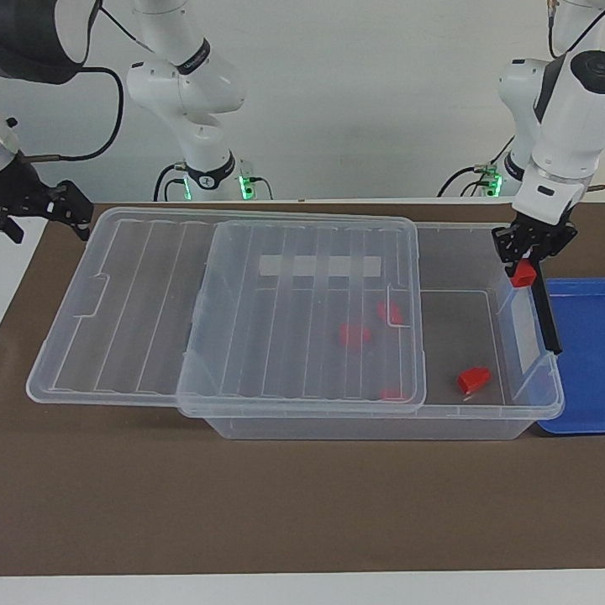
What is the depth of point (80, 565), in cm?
78.1
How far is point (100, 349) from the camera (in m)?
0.791
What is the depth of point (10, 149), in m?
0.580
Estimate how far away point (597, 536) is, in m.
0.818
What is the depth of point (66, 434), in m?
0.901
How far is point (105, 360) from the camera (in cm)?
78.0
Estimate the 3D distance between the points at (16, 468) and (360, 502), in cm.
57.9
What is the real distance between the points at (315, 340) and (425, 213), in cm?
55.0
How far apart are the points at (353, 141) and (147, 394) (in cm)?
133.8
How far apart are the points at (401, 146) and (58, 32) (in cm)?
146.4
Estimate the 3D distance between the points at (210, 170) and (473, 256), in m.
0.668
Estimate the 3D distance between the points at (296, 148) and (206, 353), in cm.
123.6
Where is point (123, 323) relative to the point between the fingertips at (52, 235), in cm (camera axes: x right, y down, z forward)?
6.1, 12.9, 8.3
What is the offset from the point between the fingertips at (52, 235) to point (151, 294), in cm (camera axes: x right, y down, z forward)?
9.3, 8.2, 11.3
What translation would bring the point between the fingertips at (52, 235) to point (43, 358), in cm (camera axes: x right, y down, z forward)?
-3.4, 17.9, 3.2
